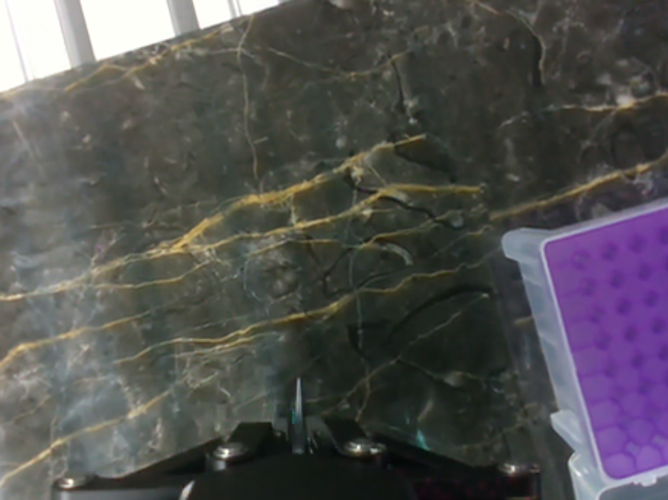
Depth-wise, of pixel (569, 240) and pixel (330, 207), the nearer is pixel (569, 240).
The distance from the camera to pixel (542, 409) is 262 millimetres.
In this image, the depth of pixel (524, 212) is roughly 255 millimetres.
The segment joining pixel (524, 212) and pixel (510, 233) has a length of 10 millimetres.
